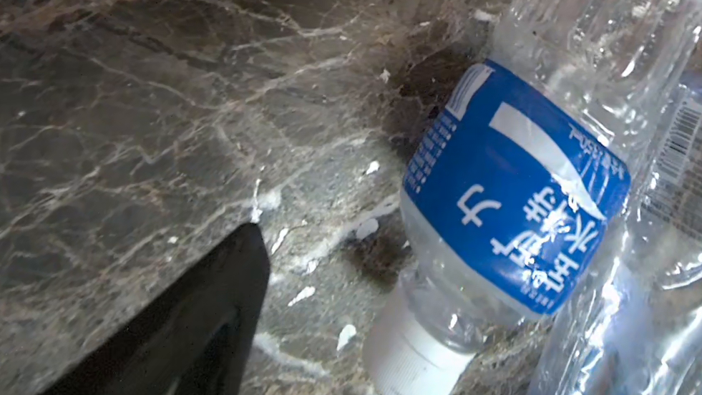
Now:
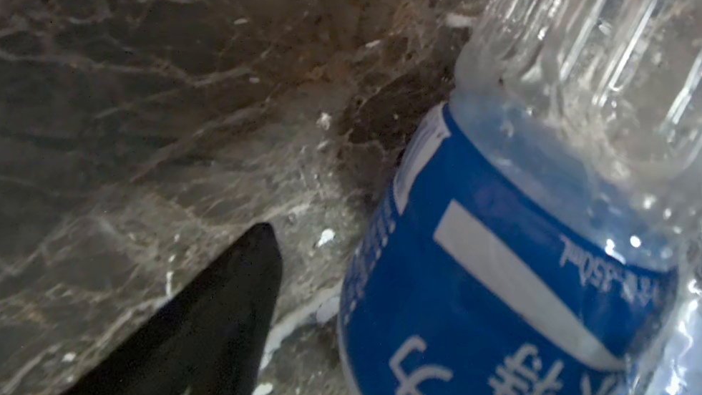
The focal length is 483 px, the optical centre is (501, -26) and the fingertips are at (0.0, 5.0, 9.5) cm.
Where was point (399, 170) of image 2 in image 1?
[450, 101]
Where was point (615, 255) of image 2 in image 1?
[599, 140]
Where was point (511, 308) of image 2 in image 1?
[540, 162]
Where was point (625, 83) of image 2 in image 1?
[609, 42]
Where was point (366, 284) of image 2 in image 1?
[434, 164]
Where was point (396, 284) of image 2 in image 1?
[460, 157]
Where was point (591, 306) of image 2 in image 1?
[586, 167]
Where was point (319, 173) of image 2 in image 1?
[375, 115]
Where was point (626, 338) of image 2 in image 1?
[604, 194]
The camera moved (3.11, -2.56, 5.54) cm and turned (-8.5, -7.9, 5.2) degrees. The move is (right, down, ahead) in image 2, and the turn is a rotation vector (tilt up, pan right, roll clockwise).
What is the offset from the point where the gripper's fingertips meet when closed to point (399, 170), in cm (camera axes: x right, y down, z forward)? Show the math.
Same point in image 1: (450, 101)
Lens distortion: small
Corrected for the turn = (450, 101) rotated by (8.5, 7.9, -5.2) degrees = (525, 27)
Shift in y = 27 - 170 = -143 px
Pixels from centre = 27 - (-26) = 53 px
Depth = (focal length · move down - pixels from centre · move ahead) / shift = (483 · (-2.56) - 53 · 5.54) / (-143) = (-1236.48 - 293.62) / (-143) = -1530.1 / (-143) = 10.7 cm
Right of the camera ≈ -2.3 cm
Down from the camera ≈ 4.1 cm
From the fingertips = (right, down, depth) - fingertips = (-2.3, 4.1, 10.7) - (0.0, 5.0, 9.5) = (-2.3, -0.9, 1.2) cm
Is that point where the fingertips would close? maybe
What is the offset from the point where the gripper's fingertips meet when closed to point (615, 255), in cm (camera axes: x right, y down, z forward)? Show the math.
Same point in image 1: (599, 140)
Lens distortion: small
Corrected for the turn = (599, 140) rotated by (8.5, 7.9, -5.2) degrees = (677, 56)
Shift in y = 56 - 255 = -199 px
Pixels from centre = 56 - (-26) = 82 px
Depth = (focal length · move down - pixels from centre · move ahead) / shift = (483 · (-2.56) - 82 · 5.54) / (-199) = (-1236.48 - 454.28) / (-199) = -1690.76 / (-199) = 8.5 cm
Right of the camera ≈ 2.0 cm
Down from the camera ≈ 4.6 cm
From the fingertips = (right, down, depth) - fingertips = (2.0, 4.6, 8.5) - (0.0, 5.0, 9.5) = (2.0, -0.4, -1.0) cm
Is that point where the fingertips would close? yes
